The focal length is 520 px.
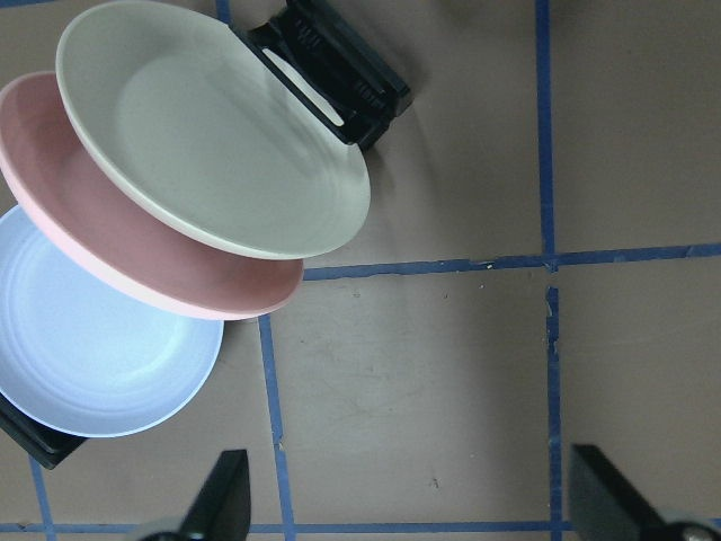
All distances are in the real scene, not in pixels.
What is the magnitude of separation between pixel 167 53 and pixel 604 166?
328 mm

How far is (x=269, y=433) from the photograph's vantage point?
1.552 ft

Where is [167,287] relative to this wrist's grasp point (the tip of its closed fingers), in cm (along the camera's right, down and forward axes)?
(-11.3, -5.0, 10.7)

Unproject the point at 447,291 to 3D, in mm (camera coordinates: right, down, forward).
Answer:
(70, 15, 434)

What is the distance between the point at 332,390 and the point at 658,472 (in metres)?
0.288

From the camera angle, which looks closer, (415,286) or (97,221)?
(97,221)

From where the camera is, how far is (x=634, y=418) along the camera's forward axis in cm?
43.9

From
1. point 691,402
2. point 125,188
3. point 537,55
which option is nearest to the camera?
point 125,188

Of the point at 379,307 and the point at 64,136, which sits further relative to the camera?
the point at 379,307

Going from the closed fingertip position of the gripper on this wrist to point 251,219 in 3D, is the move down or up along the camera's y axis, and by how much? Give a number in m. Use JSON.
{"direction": "up", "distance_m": 0.090}

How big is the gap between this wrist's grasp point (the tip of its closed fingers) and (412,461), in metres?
0.326

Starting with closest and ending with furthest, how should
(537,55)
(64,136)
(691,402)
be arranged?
(64,136), (537,55), (691,402)

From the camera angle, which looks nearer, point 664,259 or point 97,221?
point 97,221

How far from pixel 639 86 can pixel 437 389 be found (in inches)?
11.27

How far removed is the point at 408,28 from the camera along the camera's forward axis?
0.399 metres

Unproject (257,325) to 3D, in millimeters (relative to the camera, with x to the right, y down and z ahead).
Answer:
(-93, 46, 456)

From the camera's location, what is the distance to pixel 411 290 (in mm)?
436

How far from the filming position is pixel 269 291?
0.320 meters

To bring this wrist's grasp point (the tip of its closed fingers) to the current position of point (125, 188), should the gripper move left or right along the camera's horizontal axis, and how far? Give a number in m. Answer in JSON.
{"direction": "left", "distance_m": 0.128}

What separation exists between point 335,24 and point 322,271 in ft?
0.623

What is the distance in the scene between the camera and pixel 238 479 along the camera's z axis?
13.4cm

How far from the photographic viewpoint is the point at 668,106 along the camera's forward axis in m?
0.392

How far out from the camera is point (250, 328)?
1.499ft

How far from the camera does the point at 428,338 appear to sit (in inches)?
17.43

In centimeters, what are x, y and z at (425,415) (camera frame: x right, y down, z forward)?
(5.4, 12.4, 45.6)

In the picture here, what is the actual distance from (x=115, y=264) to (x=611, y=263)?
0.358 m

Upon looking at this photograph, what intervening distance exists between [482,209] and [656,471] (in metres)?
0.272
